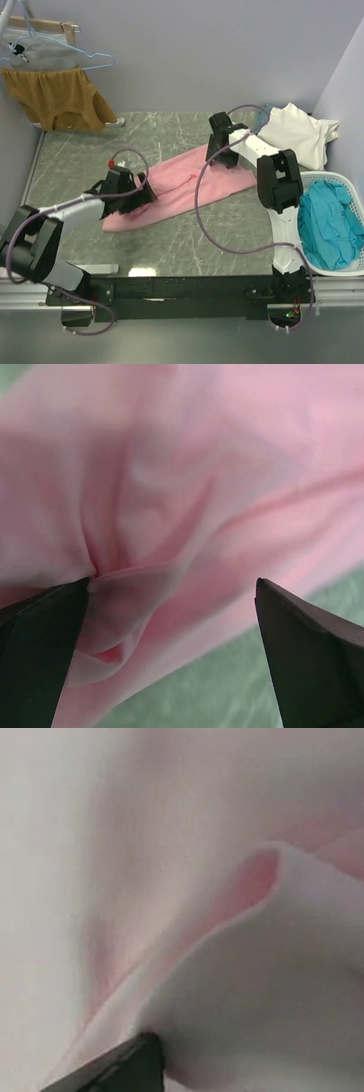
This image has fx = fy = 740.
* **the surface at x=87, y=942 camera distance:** 0.15 m
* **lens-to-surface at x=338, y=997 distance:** 0.13 m
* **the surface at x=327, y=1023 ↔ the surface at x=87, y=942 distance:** 0.05 m
